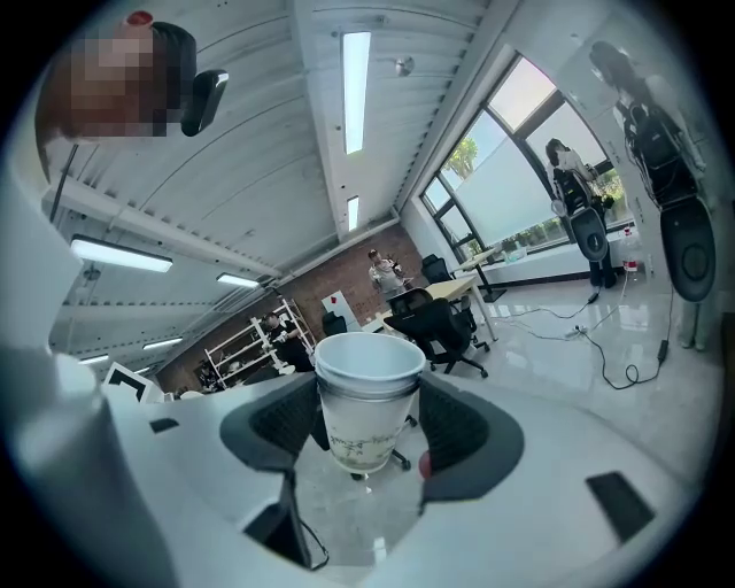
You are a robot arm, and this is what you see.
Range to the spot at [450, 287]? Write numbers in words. Six feet.
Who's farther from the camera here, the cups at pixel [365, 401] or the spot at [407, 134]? The spot at [407, 134].
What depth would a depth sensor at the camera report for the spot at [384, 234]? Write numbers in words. Sixteen feet.
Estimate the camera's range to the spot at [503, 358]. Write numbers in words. Four feet.
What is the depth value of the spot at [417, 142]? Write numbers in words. Eight feet.
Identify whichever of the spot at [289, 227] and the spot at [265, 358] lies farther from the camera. The spot at [265, 358].
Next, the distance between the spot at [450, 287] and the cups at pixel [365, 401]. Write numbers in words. Six feet.
